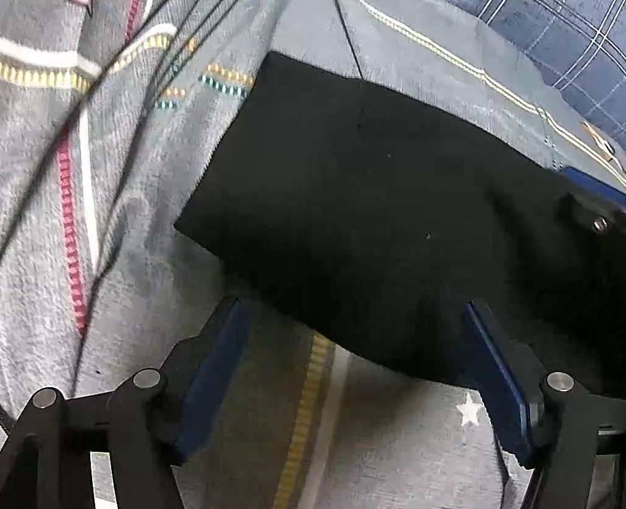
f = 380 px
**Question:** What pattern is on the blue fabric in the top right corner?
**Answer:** A plaid pattern of pale lines.

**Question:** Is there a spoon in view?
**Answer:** No, there isn't.

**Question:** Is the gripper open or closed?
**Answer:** The gripper is open, with its two fingers spread apart.

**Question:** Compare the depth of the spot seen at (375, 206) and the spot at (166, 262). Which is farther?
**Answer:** the spot seen at (375, 206)

